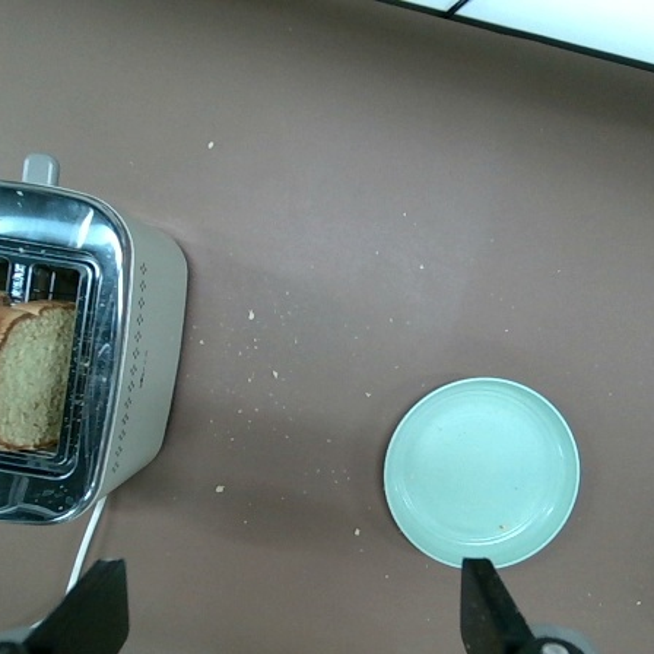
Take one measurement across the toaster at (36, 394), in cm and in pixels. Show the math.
Real size ≈ 24.5 cm
Opposite edges: (20, 522), (64, 189)
Size in the image = √((64 - 20)² + (522 - 189)²) = 336 px
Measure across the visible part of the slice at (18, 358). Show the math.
Real size ≈ 10.0 cm
Opposite edges: (10, 449), (24, 304)
Size in the image = √((24 - 10)² + (449 - 304)²) = 146 px
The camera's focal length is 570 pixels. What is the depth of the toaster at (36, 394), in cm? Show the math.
Distance from the camera = focal length × real size / size in the image = 570 × 24.5 / 336 = 41.6 cm
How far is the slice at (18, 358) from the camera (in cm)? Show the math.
Distance from the camera = focal length × real size / size in the image = 570 × 10.0 / 146 = 39.0 cm
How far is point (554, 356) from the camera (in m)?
0.59
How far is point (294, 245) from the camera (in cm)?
58.0
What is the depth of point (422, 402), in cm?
57.5
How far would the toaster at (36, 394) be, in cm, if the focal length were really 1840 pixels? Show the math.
Distance from the camera = focal length × real size / size in the image = 1840 × 24.5 / 336 = 134.2 cm
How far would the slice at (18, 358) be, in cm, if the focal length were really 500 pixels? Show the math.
Distance from the camera = focal length × real size / size in the image = 500 × 10.0 / 146 = 34.2 cm
